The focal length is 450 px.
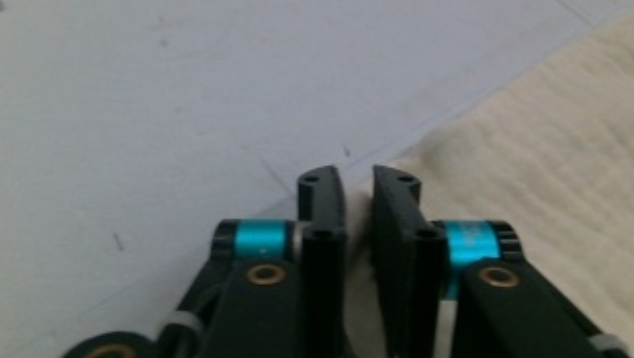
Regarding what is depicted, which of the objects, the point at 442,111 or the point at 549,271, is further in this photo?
the point at 442,111

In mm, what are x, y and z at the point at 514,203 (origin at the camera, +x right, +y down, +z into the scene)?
(46, 6, 105)

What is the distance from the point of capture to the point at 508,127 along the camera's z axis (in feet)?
0.411

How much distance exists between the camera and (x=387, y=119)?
13.9 centimetres

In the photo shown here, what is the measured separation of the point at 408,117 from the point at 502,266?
7.8 cm

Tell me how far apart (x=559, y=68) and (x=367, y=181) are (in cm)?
9.4

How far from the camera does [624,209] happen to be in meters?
0.110

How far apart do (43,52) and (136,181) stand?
60 millimetres

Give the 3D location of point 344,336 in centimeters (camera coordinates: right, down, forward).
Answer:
(0.5, 3.1, 8.8)

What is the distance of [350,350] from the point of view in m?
0.087

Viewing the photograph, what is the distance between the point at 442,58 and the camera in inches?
6.19

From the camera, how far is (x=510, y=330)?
57 mm

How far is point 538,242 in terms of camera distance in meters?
0.100

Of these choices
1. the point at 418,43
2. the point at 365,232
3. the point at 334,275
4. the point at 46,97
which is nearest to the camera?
the point at 334,275

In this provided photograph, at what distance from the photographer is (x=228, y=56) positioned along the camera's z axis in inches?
5.77

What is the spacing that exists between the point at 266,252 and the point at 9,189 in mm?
79

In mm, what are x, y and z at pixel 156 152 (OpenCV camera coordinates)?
(-45, -7, 123)

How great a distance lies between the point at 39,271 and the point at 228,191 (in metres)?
0.048

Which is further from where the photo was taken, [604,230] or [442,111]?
[442,111]

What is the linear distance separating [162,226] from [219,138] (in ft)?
0.101

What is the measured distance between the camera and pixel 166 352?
5.7cm

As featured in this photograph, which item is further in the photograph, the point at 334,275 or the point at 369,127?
the point at 369,127

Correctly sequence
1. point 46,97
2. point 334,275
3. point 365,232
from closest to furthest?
point 334,275 < point 365,232 < point 46,97
